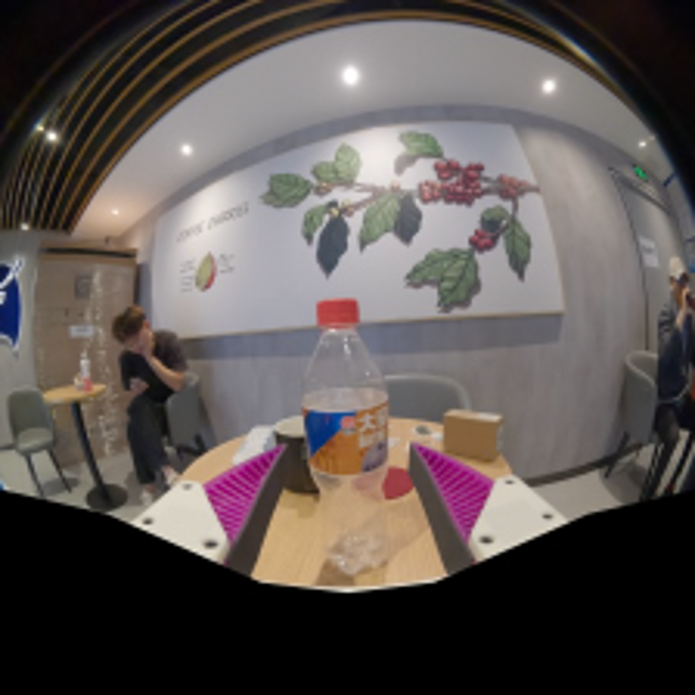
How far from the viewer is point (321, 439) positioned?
0.566 feet

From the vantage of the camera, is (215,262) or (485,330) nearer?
(485,330)

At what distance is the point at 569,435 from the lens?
1130mm

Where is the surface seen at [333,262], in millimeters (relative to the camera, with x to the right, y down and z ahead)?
(-76, -449, 1400)

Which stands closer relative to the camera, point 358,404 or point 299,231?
point 358,404

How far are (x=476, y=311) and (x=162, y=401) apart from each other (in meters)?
1.91

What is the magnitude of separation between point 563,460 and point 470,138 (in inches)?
79.43

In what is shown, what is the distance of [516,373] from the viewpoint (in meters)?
1.21

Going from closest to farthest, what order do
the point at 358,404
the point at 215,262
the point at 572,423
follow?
the point at 358,404
the point at 572,423
the point at 215,262

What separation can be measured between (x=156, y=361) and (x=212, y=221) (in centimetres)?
106.1

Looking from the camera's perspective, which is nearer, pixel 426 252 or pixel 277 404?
pixel 426 252

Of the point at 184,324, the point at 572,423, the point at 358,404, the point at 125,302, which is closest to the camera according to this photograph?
the point at 358,404

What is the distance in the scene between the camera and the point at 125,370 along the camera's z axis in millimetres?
1298

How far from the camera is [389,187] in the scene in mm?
1266

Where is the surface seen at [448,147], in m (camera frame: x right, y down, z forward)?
(0.565, -1.120, 1.135)

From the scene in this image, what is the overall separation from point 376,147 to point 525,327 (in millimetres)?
1292

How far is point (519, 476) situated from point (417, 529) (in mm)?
1498

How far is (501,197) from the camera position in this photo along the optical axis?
3.604ft

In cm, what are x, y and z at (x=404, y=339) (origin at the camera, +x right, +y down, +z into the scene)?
(28.8, -3.4, 135.0)

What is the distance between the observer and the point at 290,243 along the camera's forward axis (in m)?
1.47

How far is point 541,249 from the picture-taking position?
107.4 centimetres

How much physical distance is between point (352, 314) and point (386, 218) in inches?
50.72

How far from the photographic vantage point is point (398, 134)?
120.4cm
